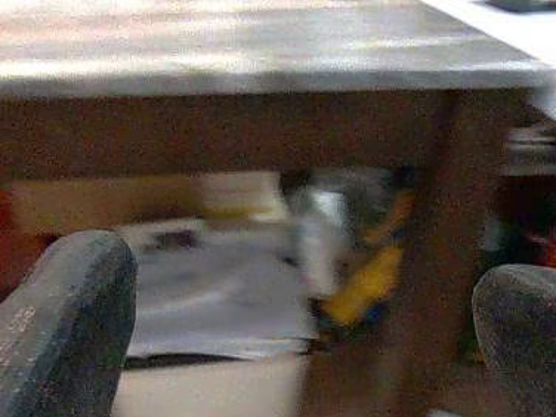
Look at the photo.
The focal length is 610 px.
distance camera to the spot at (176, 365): 34.3 inches
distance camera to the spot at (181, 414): 36.9 inches
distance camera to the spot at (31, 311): 2.9 inches
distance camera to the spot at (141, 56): 17.6 inches
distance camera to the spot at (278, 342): 34.6 inches
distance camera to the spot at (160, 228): 38.4 inches
